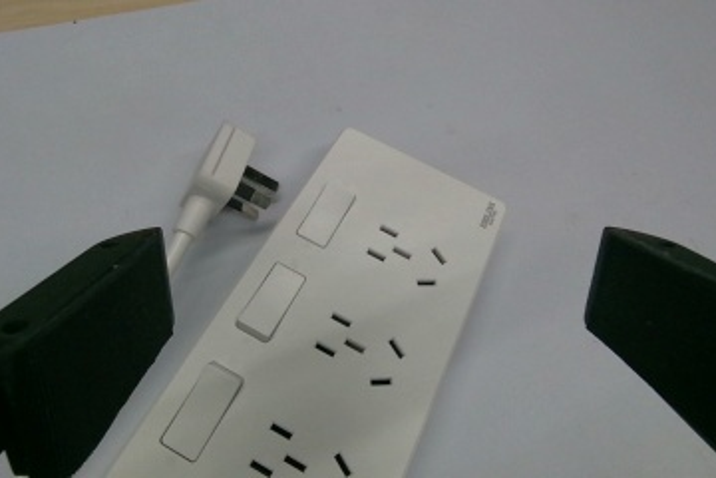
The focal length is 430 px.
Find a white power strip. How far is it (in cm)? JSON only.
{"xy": [299, 395], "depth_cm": 15.0}
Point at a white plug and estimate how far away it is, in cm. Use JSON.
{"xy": [227, 184], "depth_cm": 17.6}
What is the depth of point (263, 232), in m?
0.20
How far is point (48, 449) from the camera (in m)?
0.06
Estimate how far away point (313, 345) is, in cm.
15.9
